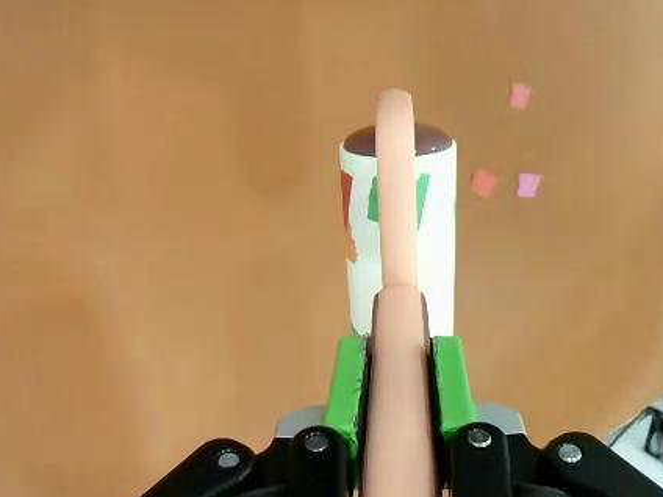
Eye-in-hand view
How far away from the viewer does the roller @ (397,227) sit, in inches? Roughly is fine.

I'd estimate 6 inches.

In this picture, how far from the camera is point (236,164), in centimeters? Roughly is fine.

Its depth is about 33 centimeters.

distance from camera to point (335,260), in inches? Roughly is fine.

Around 15 inches.

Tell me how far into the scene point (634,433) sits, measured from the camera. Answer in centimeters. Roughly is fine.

87 centimeters.

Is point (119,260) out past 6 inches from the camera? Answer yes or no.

Yes.

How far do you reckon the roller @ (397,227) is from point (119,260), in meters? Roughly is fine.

Best guess: 0.20 meters.

